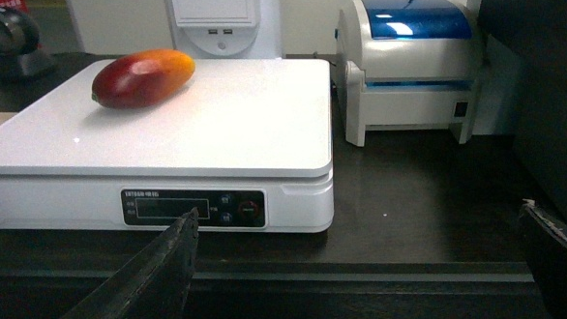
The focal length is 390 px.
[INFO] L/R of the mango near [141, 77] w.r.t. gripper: Left
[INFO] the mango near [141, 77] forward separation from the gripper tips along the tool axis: 31 centimetres
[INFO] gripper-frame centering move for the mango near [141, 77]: Left by 20 centimetres / down by 9 centimetres
